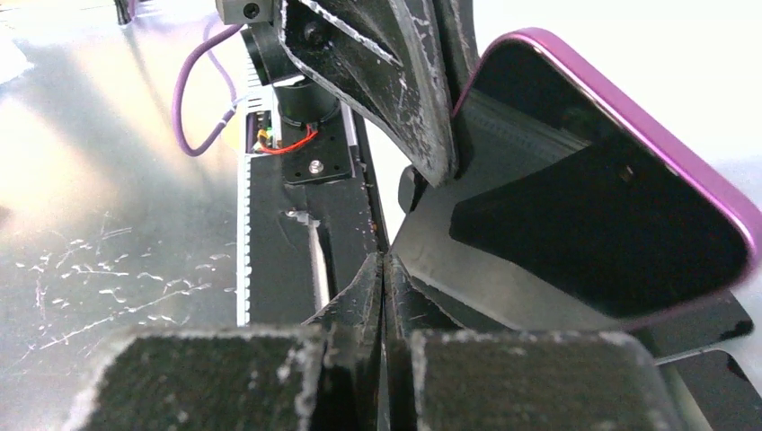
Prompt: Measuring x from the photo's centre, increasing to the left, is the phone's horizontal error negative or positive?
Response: negative

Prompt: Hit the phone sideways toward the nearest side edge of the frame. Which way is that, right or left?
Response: right

